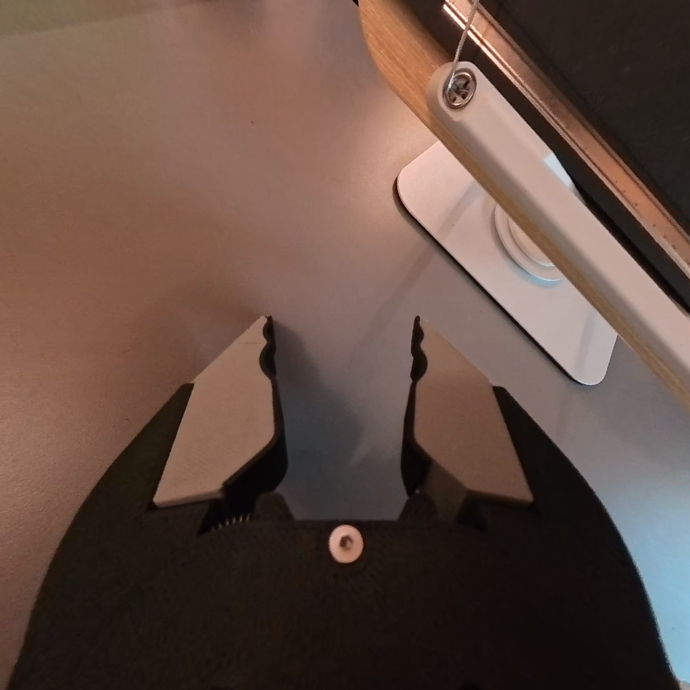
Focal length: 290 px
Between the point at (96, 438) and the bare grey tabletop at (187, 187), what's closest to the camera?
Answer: point at (96, 438)
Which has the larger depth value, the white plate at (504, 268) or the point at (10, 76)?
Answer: white plate at (504, 268)
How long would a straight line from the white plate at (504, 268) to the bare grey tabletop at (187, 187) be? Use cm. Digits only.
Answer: 22.3
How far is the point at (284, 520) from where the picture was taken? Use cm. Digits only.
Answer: 5.6
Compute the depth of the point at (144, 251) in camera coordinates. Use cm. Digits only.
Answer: 14.2
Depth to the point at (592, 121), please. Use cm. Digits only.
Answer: 10.9
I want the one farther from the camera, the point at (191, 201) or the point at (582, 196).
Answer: point at (191, 201)
